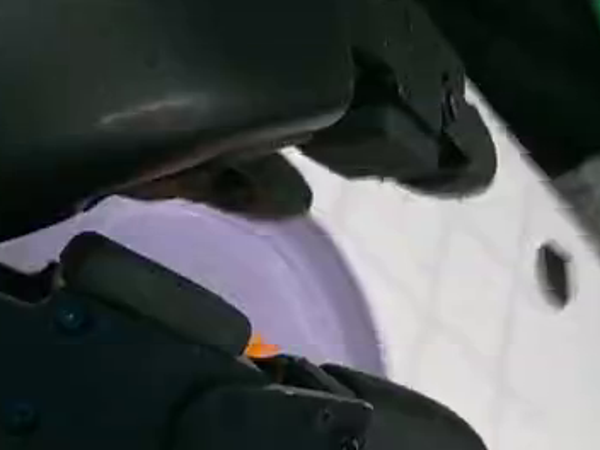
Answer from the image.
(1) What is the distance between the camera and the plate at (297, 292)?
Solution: 32.9 cm
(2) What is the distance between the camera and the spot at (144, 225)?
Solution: 28.7 cm
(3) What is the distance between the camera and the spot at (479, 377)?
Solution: 43.9 cm
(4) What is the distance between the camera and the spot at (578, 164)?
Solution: 78.8 cm
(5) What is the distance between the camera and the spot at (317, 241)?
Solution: 32.6 cm
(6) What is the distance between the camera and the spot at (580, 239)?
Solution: 62.3 cm
